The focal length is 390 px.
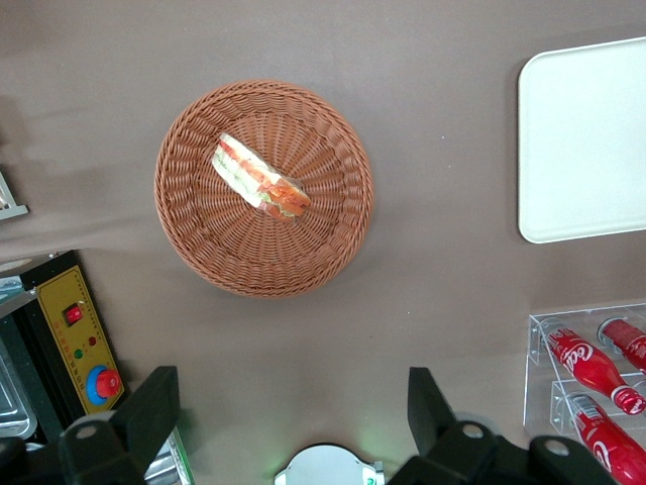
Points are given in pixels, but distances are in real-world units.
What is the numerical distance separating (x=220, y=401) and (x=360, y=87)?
56.0 cm

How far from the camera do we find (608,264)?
1.987 ft

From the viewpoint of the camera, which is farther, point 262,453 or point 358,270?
point 262,453

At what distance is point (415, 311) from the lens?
630mm

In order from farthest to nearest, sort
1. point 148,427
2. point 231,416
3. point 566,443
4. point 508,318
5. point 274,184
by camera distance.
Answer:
point 231,416 > point 508,318 > point 274,184 > point 148,427 > point 566,443

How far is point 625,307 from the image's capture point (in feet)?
2.06

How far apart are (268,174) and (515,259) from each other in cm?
40.3

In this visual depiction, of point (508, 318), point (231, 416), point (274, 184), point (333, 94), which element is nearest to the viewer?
point (274, 184)

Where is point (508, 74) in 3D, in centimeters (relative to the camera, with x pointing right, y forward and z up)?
(24.8, 52.8, 23.5)

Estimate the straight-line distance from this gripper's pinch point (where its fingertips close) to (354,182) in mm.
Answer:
399

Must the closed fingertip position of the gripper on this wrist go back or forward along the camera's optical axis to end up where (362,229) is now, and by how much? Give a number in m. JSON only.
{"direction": "forward", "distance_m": 0.369}

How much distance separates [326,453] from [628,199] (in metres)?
0.63

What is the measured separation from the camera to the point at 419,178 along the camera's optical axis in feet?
1.87

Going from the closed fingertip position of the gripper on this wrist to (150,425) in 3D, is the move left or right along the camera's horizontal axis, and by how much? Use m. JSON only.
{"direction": "left", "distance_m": 0.044}

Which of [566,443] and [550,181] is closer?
[566,443]

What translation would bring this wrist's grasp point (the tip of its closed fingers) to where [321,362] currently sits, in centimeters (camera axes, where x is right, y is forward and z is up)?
(0.5, 49.4, -14.0)

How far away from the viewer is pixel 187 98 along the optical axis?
540mm

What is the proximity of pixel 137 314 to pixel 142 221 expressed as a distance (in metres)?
0.16

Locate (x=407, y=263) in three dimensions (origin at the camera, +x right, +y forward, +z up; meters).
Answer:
(0.126, 0.607, -0.024)

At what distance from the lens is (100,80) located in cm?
53.3

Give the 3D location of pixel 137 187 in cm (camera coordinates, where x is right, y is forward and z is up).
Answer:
(-27.7, 57.5, 8.9)

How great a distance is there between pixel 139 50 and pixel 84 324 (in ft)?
1.31

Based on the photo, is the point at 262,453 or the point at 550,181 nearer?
the point at 550,181

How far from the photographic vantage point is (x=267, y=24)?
513 millimetres

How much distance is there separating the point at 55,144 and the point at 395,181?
1.616 feet

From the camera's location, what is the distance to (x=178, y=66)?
0.53 metres

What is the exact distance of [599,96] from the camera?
53.4cm
